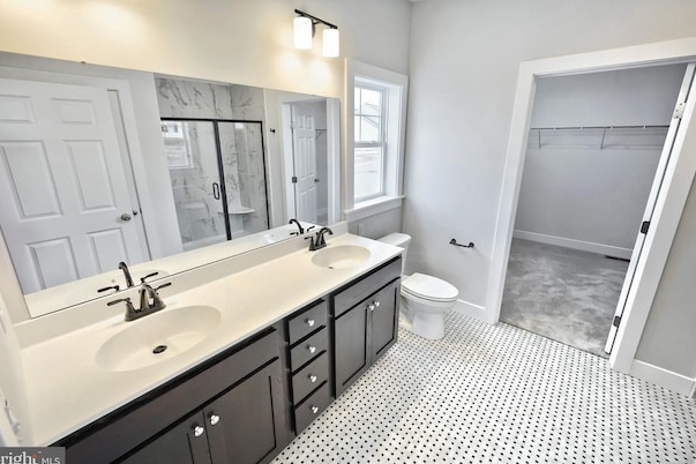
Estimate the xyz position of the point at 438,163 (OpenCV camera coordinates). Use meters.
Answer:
(0.79, -0.60, 2.57)

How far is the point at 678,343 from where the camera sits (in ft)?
6.10

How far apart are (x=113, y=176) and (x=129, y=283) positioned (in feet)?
1.50

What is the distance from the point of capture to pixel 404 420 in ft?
5.72

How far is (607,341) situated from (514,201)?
1308 millimetres

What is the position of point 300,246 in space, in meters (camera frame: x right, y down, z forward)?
(-0.32, 0.10, 2.05)

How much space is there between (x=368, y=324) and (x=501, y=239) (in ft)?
4.32

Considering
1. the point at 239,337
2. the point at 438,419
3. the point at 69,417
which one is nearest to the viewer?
the point at 69,417

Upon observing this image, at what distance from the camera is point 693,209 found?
165 centimetres

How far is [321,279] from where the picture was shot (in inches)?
64.0

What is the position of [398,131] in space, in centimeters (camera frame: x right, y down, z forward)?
(46, -90, 262)

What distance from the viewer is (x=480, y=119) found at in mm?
2262

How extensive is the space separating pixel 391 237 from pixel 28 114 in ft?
7.52

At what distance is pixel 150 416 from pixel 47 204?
0.84 metres

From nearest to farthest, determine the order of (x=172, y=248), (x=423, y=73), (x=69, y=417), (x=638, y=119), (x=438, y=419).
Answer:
(x=69, y=417)
(x=172, y=248)
(x=438, y=419)
(x=423, y=73)
(x=638, y=119)

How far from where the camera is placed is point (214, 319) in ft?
4.32

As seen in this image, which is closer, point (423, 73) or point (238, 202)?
point (238, 202)

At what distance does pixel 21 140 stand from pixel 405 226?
8.52 feet

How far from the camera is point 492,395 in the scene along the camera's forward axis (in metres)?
1.90

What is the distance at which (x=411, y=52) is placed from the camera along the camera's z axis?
2.49 metres

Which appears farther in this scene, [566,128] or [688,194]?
[566,128]

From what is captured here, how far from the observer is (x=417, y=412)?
5.88 feet

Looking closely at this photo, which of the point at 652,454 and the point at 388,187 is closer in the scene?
the point at 652,454
